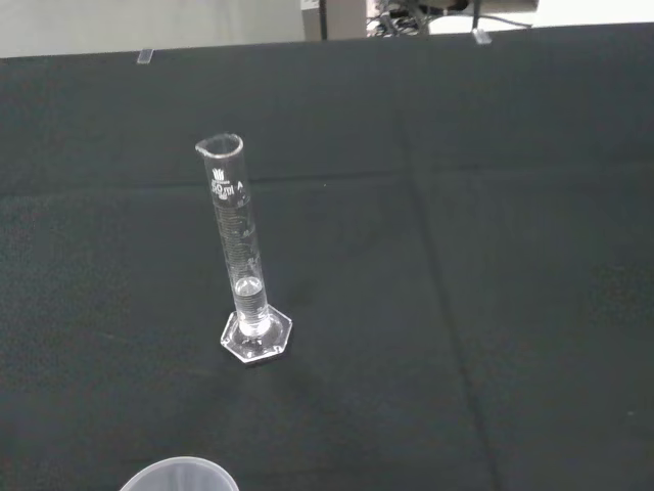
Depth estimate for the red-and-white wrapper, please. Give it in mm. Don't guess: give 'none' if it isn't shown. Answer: none
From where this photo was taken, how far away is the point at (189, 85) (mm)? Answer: 857
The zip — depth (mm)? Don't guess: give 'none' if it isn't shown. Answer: none
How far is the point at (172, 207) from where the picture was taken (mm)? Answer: 669
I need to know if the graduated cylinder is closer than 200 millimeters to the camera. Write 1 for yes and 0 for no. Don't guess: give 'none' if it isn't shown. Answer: 0
